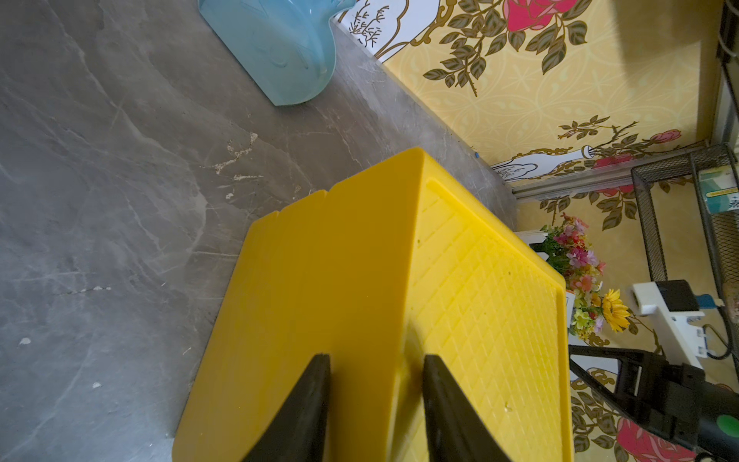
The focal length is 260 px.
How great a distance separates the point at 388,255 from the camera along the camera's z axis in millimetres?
93

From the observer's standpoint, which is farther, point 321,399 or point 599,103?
point 599,103

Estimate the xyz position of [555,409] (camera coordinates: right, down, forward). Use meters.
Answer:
(0.112, 0.106, 0.157)

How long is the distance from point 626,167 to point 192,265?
2.782 feet

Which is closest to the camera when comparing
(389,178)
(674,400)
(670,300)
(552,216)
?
(389,178)

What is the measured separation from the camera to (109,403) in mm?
187

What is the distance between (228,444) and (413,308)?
0.13 m

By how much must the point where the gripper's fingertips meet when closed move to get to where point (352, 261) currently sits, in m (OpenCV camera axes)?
(-0.008, -0.036, 0.013)

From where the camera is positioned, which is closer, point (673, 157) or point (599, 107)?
point (599, 107)

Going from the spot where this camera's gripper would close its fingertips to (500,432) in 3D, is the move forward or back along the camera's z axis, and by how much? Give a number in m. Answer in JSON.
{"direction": "forward", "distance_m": 0.019}

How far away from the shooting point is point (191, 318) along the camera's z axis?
0.735 feet

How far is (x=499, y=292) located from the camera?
0.444 ft

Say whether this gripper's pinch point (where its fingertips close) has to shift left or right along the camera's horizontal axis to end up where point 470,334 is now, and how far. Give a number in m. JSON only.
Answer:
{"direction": "right", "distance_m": 0.042}

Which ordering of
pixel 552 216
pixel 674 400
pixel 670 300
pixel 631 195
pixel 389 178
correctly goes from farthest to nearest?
pixel 552 216
pixel 631 195
pixel 670 300
pixel 674 400
pixel 389 178

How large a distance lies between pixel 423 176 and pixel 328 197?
0.214 feet

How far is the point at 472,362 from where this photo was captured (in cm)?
10.6

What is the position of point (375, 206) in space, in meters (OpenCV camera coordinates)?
(0.002, -0.007, 0.112)

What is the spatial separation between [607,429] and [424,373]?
745mm

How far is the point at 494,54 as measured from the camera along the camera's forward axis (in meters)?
0.41

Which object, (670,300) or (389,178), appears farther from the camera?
(670,300)

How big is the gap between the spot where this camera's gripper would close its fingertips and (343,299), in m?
0.03

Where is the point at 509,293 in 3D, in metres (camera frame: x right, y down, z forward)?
(0.077, 0.036, 0.143)

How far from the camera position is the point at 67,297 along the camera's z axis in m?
0.18

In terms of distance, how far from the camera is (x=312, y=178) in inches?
12.57

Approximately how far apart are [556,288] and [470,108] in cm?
42.8

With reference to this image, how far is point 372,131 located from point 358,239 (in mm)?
317

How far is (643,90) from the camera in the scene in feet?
1.40
